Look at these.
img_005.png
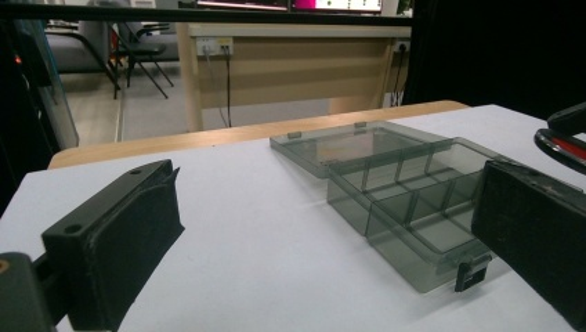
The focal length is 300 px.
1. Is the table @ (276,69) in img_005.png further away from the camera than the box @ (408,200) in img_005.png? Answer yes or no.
yes
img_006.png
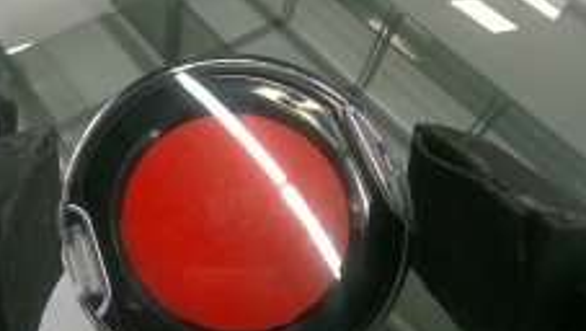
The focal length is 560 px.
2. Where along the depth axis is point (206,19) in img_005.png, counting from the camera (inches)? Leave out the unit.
41.9
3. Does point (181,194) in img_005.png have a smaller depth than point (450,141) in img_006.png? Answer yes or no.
no
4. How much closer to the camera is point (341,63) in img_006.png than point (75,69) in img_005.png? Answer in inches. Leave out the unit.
96.2
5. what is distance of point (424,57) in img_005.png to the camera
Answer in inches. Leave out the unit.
43.2
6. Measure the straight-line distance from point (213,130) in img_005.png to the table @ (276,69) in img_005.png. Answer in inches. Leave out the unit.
45.4
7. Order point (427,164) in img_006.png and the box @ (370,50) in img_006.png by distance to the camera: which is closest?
point (427,164) in img_006.png
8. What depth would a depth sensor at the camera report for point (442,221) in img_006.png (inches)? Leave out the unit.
3.8
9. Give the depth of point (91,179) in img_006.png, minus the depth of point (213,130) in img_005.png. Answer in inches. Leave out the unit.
-16.6
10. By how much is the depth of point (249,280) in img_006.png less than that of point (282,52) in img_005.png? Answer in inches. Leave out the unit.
57.1
